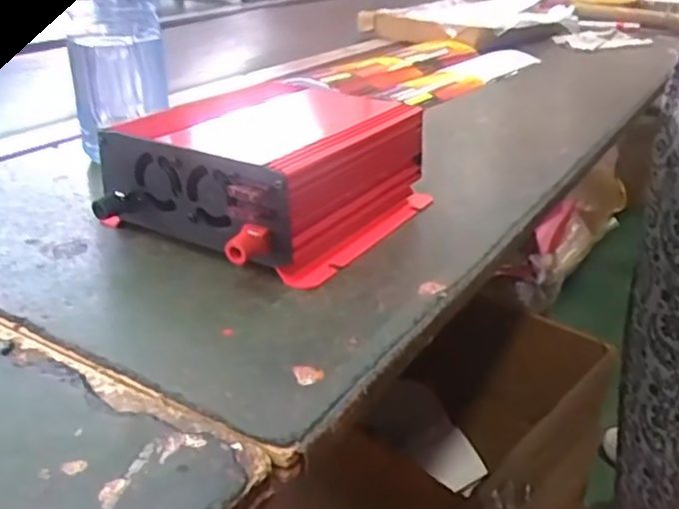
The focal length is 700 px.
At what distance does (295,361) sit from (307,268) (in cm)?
8.1

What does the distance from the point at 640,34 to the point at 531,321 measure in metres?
0.559

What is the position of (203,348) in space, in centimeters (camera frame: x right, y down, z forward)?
(-6.5, 4.5, 33.5)

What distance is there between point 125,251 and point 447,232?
20.7cm

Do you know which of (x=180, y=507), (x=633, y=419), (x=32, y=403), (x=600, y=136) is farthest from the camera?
(x=633, y=419)

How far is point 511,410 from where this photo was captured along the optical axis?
0.929m

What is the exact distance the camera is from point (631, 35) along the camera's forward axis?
1121 millimetres

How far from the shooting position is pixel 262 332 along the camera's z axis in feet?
1.142

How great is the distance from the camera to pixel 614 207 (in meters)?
1.404

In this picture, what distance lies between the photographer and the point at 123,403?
29.6cm

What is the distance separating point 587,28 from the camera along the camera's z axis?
3.655 feet

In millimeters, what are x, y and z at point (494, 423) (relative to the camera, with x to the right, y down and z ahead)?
(210, 228, 946)

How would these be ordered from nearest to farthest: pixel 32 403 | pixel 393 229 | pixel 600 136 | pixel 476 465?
pixel 32 403 → pixel 393 229 → pixel 600 136 → pixel 476 465

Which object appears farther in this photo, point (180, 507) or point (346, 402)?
point (346, 402)

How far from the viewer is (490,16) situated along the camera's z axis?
4.208ft

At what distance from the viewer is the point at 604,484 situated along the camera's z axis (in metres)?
1.163

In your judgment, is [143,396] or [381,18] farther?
[381,18]

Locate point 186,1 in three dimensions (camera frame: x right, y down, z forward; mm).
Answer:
(-282, -466, 1291)

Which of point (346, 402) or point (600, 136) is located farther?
point (600, 136)

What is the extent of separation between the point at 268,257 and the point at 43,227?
158mm

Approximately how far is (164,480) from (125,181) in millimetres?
220

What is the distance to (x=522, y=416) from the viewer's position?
928 millimetres
